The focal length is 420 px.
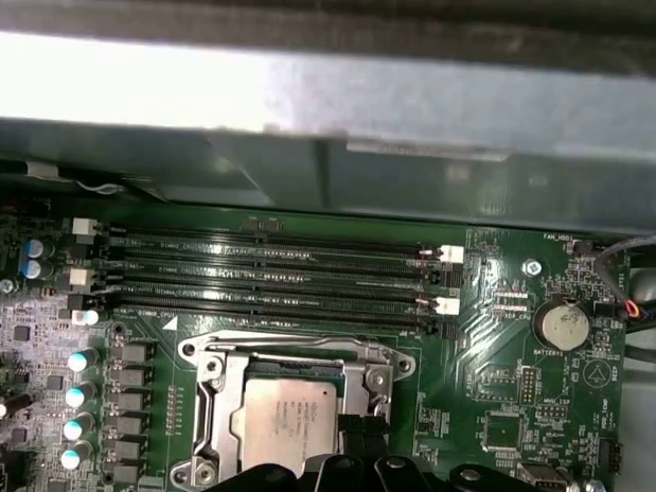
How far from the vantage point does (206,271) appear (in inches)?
7.15

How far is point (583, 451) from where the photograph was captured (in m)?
0.18

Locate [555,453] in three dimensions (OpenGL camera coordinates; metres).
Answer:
(0.100, -0.091, -0.180)

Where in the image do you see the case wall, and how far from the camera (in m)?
(331, 101), 0.034 m

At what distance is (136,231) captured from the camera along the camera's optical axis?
0.18m

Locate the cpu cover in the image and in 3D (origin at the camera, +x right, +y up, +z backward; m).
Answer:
[216, 418], at (-0.047, -0.073, -0.175)

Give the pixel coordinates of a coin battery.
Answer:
[563, 324]

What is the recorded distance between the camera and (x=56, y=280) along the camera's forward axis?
184 millimetres

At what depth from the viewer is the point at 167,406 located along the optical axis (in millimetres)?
181

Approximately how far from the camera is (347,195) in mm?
133

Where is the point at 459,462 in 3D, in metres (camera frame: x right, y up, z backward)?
(0.058, -0.095, -0.180)

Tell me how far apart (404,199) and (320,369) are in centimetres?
8.6

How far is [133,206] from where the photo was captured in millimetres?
183

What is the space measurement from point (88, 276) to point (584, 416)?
0.22 metres

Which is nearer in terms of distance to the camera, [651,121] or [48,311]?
[651,121]

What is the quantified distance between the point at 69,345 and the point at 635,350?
25.9cm

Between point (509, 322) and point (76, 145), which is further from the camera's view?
point (509, 322)

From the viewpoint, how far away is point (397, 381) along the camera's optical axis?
18.1 centimetres

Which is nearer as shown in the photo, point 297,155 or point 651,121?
point 651,121

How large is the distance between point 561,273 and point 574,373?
0.04 metres
